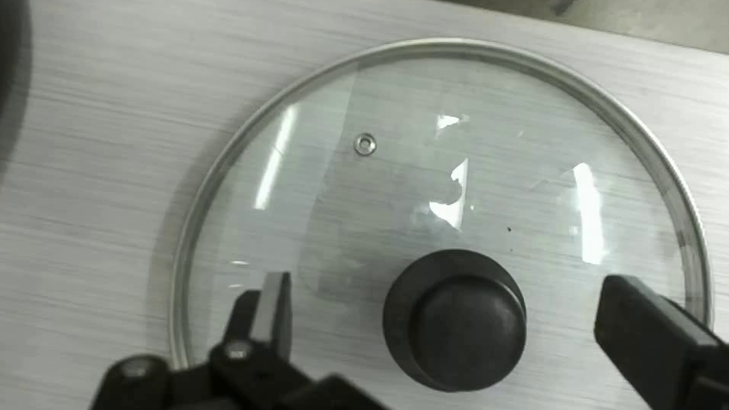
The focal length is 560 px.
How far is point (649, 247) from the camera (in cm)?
27.9
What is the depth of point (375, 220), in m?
0.278
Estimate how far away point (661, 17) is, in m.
1.177
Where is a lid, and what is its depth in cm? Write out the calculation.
Pixel: (446, 181)
Endpoints: (209, 173), (710, 296)
Apparent size = √((710 - 209)² + (296 - 173)²) = 516 px
Real size ≈ 25.2 cm
Depth = focal length · real size / apparent size = 560 · 25.2 / 516 = 27.3 cm
